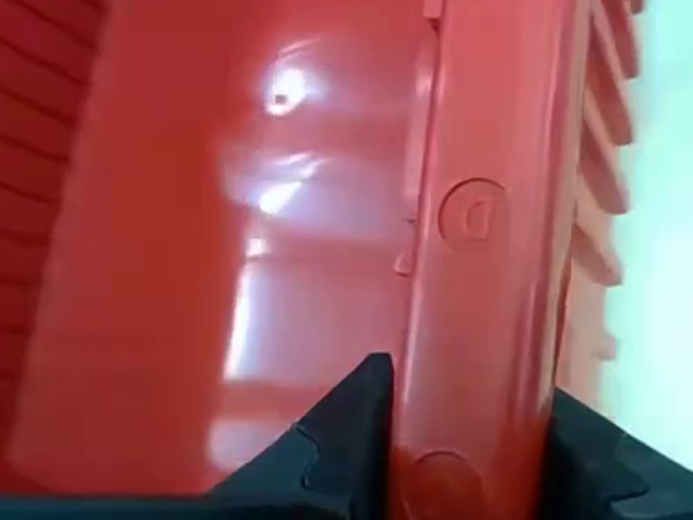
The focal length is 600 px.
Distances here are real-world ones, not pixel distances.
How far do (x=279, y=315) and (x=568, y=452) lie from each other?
0.175 m

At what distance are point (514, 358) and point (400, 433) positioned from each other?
0.055 feet

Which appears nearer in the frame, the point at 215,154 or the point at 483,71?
the point at 483,71

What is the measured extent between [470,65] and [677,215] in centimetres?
30.0

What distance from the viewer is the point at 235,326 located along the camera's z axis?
239 millimetres

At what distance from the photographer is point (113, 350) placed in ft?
0.825

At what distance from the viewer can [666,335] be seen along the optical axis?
31.3 centimetres

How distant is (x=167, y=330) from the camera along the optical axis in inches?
9.73

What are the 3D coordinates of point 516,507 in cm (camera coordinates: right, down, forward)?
(2.0, 2.9, 6.8)

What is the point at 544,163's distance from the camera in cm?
7.4

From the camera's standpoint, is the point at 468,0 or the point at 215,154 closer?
the point at 468,0

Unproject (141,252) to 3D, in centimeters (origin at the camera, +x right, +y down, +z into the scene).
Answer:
(-8.6, -0.3, 25.9)

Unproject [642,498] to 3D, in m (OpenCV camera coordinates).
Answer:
(0.029, 0.023, 0.056)

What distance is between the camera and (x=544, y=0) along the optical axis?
77mm

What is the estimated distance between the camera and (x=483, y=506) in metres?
0.068

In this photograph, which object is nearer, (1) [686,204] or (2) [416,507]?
(2) [416,507]

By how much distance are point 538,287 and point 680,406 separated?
286 millimetres

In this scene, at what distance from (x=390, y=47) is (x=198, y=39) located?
89 mm

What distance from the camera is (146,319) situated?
251 mm

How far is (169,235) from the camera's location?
257 millimetres
